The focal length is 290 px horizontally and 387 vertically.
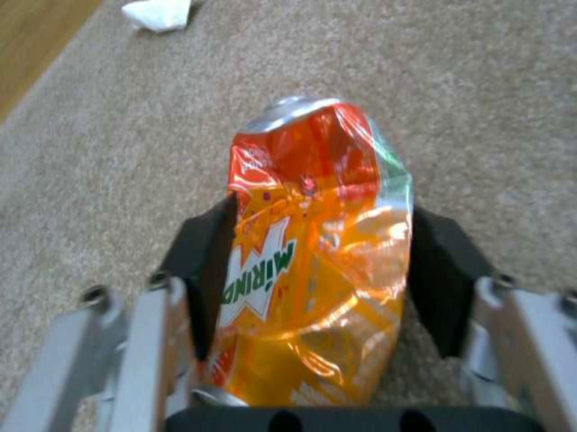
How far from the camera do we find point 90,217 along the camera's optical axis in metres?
0.273

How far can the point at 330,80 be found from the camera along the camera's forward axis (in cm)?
21.1

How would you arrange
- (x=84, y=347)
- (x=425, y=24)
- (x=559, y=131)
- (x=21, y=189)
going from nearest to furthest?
(x=84, y=347) < (x=559, y=131) < (x=425, y=24) < (x=21, y=189)

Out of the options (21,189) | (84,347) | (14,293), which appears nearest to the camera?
(84,347)

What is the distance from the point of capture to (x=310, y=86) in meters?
0.217

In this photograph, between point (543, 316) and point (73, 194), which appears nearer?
point (543, 316)

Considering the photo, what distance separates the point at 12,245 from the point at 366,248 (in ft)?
1.251

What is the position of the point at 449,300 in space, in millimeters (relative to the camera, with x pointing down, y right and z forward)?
(19, 48, 86)

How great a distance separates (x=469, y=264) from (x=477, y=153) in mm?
83

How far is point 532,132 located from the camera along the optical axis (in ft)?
0.456

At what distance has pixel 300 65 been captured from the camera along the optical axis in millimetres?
233

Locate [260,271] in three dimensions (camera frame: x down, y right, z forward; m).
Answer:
(0.016, -0.011, 0.109)

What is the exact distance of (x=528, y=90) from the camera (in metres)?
0.148

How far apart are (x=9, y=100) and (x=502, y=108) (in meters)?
0.642

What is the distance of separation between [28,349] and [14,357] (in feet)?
0.058

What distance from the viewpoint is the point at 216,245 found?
97 millimetres

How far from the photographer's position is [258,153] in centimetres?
12.6

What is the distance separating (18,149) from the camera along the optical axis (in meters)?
0.412

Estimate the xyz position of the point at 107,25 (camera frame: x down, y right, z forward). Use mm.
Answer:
(-244, -312, 494)

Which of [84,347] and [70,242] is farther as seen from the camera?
[70,242]

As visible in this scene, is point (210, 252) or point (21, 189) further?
point (21, 189)

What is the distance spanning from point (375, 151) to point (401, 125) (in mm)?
74

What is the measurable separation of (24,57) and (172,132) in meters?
0.388
